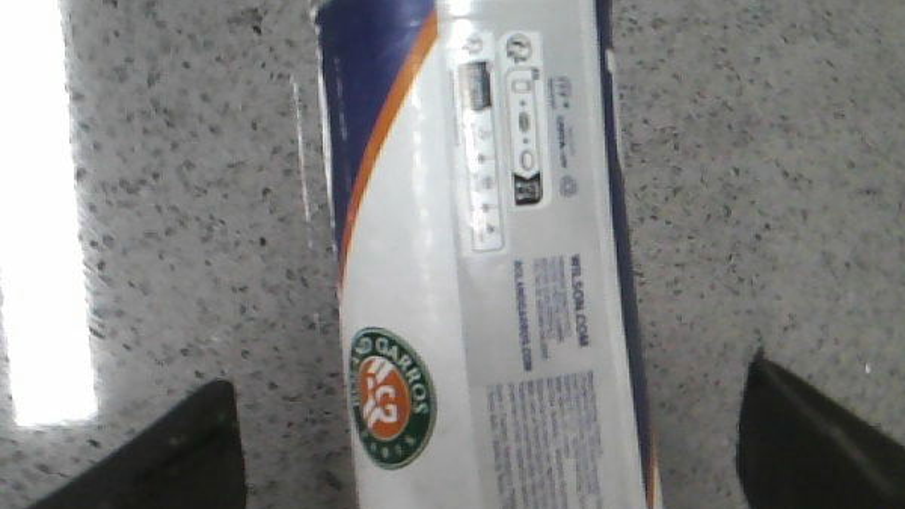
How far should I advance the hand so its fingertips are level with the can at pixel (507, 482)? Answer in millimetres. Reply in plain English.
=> Approximately 23 mm.
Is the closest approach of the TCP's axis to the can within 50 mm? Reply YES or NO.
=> YES
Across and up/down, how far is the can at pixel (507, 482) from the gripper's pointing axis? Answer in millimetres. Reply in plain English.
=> Go 3 mm right and 30 mm down.
